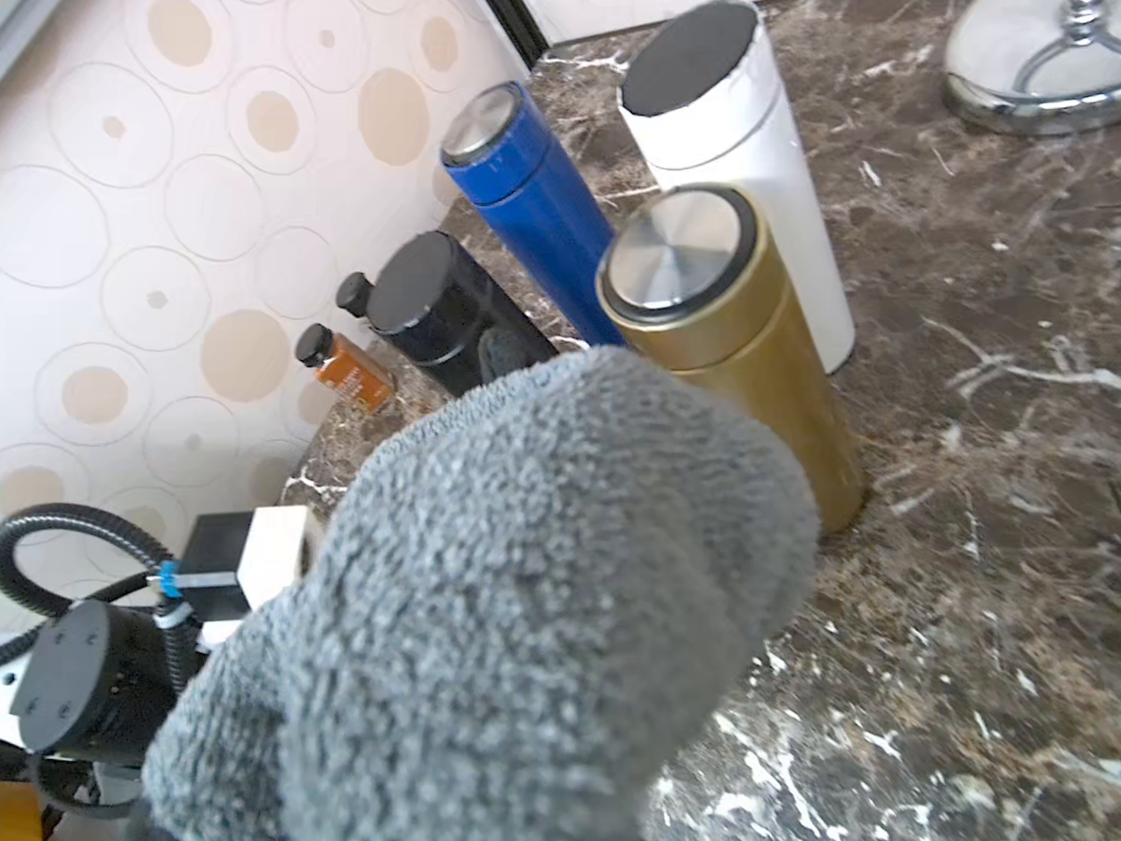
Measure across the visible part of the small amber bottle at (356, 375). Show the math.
Actual span: about 11.2 cm
Edges: (299, 337), (390, 398)
Apparent span = sqrt((390 - 299)^2 + (398 - 337)^2) = 110 px
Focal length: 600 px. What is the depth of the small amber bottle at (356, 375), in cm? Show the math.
Depth = focal length * actual span / apparent span = 600 * 11.2 / 110 = 61.1 cm
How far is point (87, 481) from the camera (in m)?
0.640
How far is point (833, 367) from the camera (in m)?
0.381
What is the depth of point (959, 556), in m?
0.308
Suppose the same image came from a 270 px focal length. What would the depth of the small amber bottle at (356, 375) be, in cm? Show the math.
Depth = focal length * actual span / apparent span = 270 * 11.2 / 110 = 27.5 cm
